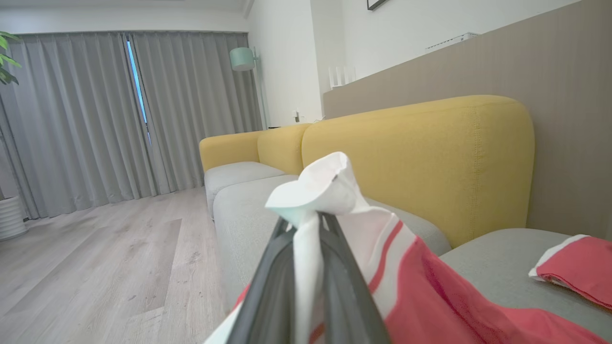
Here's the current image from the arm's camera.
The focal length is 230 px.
### The wooden floor at column 105, row 257 further away than the point at column 306, row 101? Reply YES or NO.
NO

### How far is the point at column 560, row 117 to the point at column 455, row 142, in centimetres?
33.0

### From the point at column 404, row 68, how far is the point at column 437, row 55, in centimetres?
17.6

### So which is further, the point at column 95, row 99 or the yellow sofa backrest at column 420, row 157?
point at column 95, row 99

### Give me the range from the camera to the point at column 86, row 294. Use centimetres.
105.1

### Of the point at column 437, row 55 and the point at column 404, row 68, which lies nearer to the camera?
point at column 437, row 55

### What is the depth value of the point at column 560, row 117, in centimetres?
62.7

